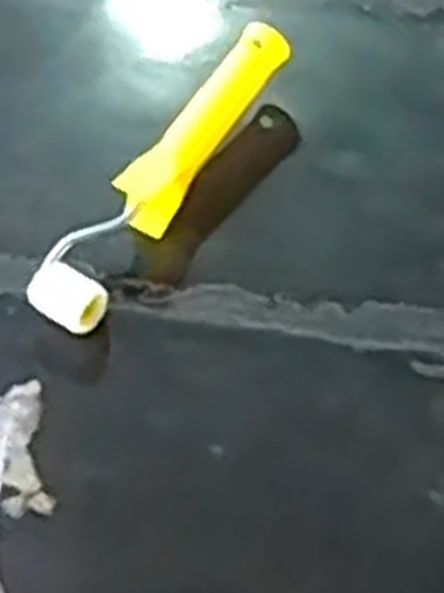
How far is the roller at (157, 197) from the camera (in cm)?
60.9
